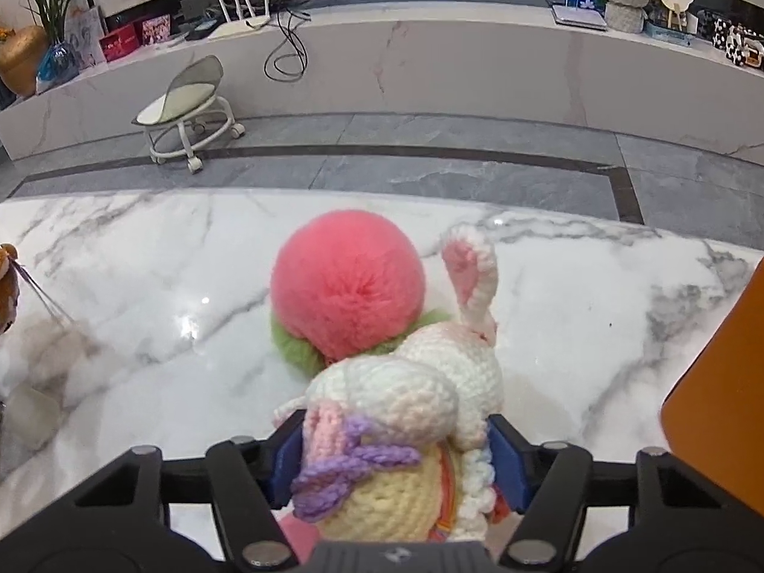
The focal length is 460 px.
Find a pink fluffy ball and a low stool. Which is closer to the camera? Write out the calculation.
Pink fluffy ball: at (348, 289), depth ≈ 20.7 cm
Low stool: at (185, 114), depth ≈ 111.6 cm
Comparison: 20.7 < 111.6
Closer to the camera: pink fluffy ball
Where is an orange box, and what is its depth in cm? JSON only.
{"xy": [759, 392], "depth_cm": 13.2}
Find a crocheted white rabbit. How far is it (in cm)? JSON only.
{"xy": [403, 392], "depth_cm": 11.7}
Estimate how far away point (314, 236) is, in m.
0.219
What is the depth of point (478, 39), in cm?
105.7
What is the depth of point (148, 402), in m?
0.248
